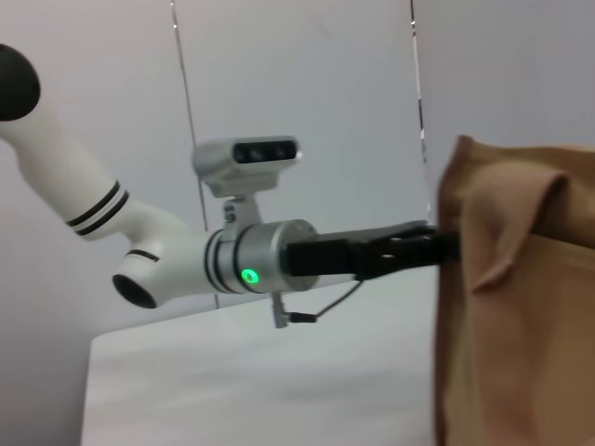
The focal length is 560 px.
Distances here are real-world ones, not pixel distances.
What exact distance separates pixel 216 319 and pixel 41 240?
27.1cm

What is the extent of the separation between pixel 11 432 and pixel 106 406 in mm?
335

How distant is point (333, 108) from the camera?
929mm

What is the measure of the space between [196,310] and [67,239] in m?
0.217

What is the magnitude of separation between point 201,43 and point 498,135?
460 millimetres

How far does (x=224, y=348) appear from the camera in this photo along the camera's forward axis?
2.328ft

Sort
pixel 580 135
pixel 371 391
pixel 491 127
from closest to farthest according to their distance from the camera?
pixel 371 391
pixel 580 135
pixel 491 127

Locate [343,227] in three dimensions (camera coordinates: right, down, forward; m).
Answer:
(0.068, 0.005, 0.956)

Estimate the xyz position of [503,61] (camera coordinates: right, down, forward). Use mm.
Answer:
(275, -224, 781)

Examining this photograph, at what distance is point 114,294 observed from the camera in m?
0.841

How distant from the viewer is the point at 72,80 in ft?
2.642

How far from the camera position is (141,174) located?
84.6cm

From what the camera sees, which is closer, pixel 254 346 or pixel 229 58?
pixel 254 346

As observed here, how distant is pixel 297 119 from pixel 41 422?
0.596 m

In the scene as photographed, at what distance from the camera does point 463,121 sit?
2.889 ft

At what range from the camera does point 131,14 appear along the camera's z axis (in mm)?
821

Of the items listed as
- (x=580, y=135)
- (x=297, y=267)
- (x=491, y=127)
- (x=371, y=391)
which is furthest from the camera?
(x=491, y=127)

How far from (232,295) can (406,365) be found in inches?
14.79

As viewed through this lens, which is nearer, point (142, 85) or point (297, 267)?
point (297, 267)

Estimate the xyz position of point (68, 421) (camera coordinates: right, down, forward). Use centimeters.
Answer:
(-34.7, 29.1, 83.7)

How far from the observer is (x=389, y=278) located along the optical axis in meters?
0.974

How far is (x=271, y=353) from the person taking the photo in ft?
2.221

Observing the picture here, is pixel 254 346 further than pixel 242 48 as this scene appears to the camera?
No
